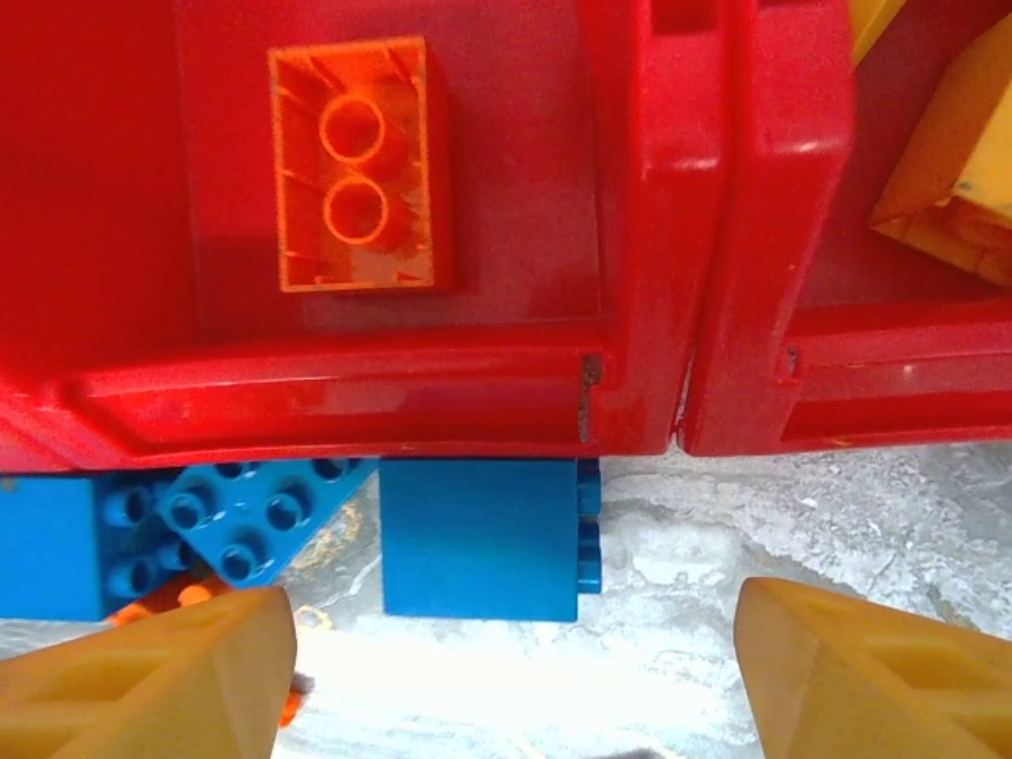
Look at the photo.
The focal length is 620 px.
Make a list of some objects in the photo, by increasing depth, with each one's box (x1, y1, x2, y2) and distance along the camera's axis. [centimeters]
red plastic bin: [678, 0, 1012, 455]; 9.4 cm
yellow toy brick: [871, 14, 1012, 286]; 10.2 cm
blue toy brick: [380, 459, 601, 621]; 11.8 cm
blue toy brick: [0, 471, 193, 621]; 13.0 cm
orange plastic piece: [269, 38, 452, 293]; 13.1 cm
red plastic bin: [0, 0, 742, 471]; 13.4 cm
blue toy brick: [158, 459, 375, 588]; 13.6 cm

